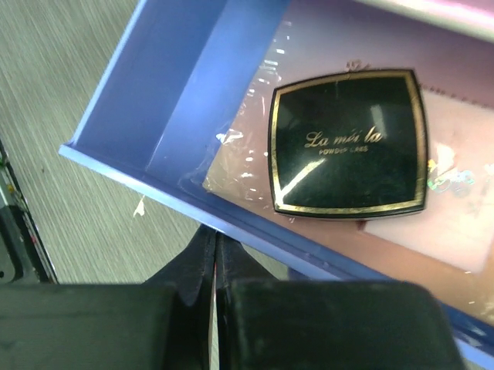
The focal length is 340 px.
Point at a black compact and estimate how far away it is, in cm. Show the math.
Position in the image: (349, 132)
Edges: (268, 144), (427, 144)
Apparent span = 427 - 268 = 159 px
Physical span ~ 7.3 cm
Distance = focal length * physical span / apparent span = 340 * 7.3 / 159 = 15.6 cm
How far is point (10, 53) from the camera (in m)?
0.34
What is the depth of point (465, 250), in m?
0.16
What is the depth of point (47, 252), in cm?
30.6
